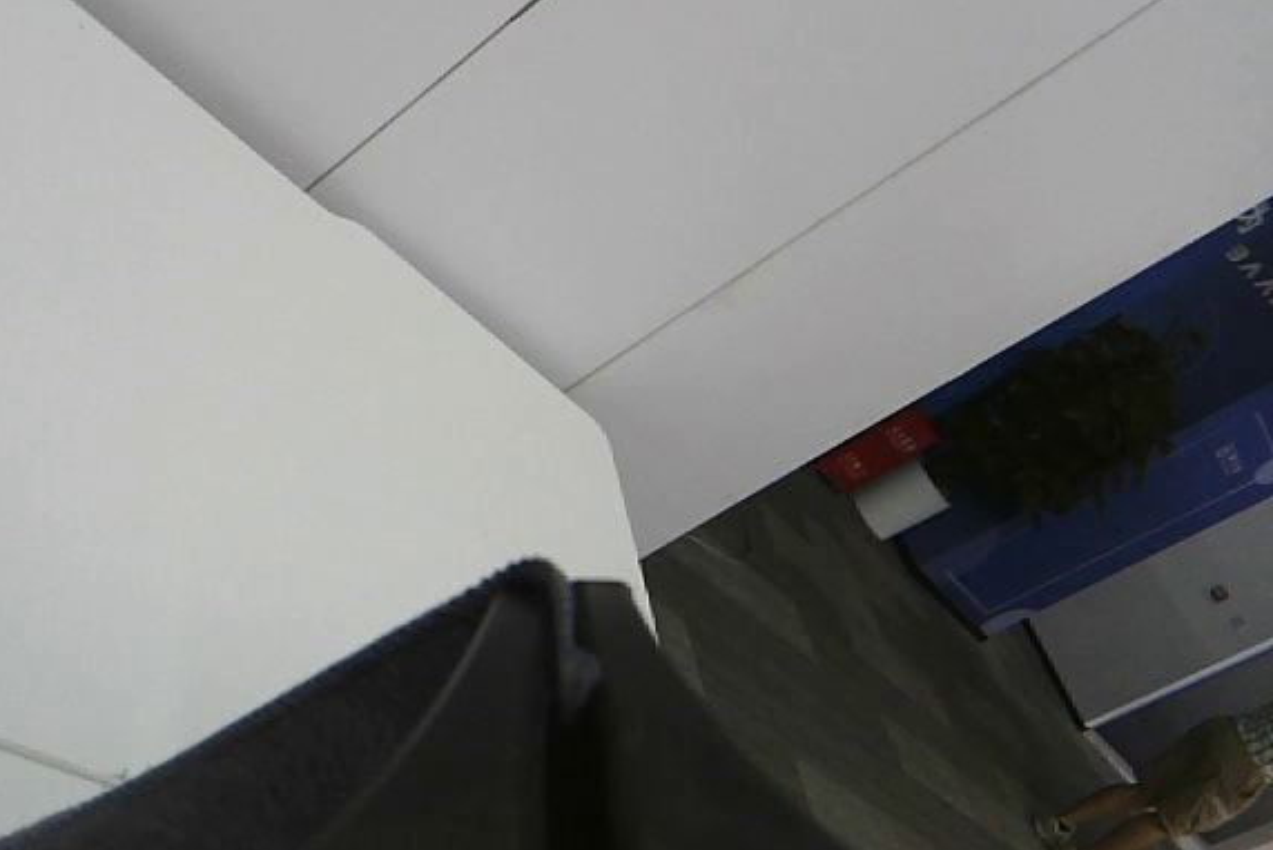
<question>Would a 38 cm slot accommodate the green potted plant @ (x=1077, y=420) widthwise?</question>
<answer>No</answer>
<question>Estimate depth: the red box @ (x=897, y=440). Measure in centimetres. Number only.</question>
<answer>504</answer>
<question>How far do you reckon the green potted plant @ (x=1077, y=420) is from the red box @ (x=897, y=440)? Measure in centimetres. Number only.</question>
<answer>76</answer>
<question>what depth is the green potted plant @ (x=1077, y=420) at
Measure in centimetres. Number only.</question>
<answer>489</answer>
